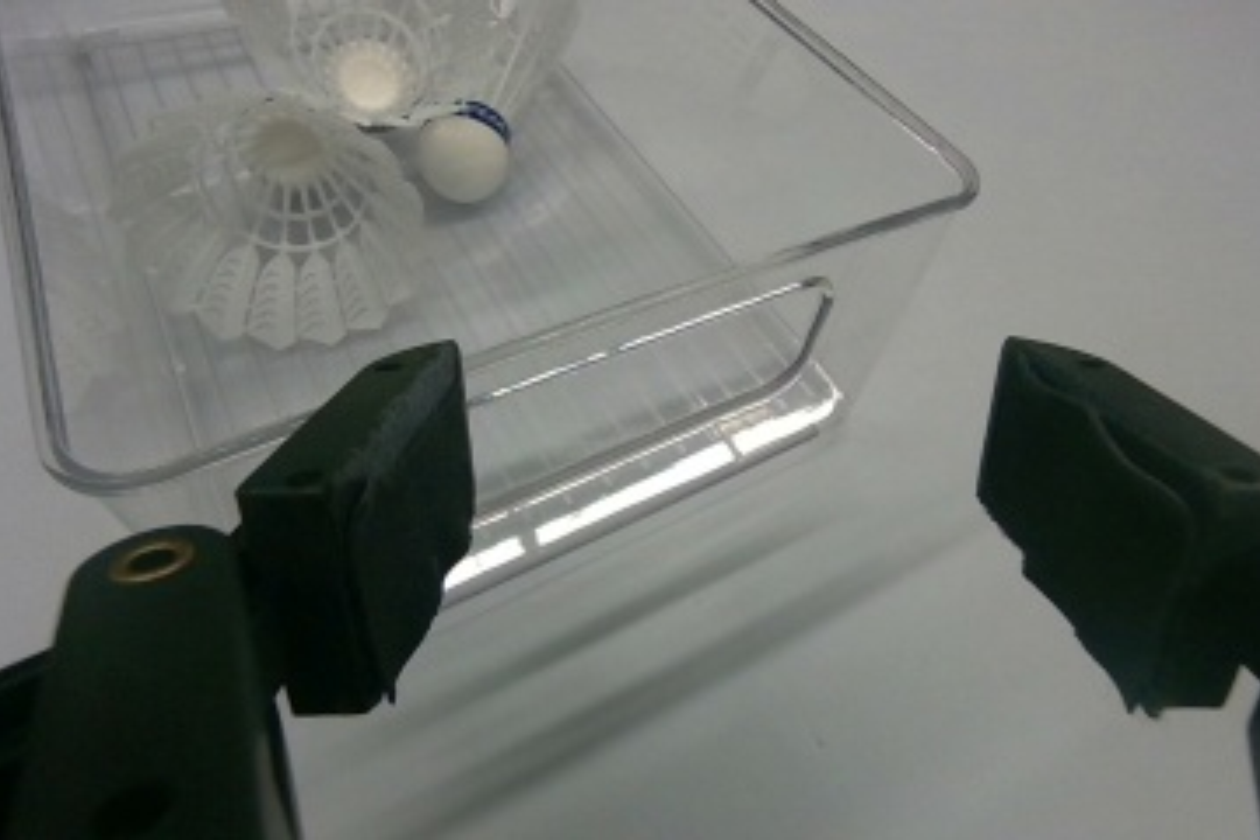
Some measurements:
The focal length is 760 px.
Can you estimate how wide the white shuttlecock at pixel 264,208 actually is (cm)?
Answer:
Somewhere near 8.2cm.
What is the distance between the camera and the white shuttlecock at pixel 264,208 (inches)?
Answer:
It's roughly 8.3in from the lens.
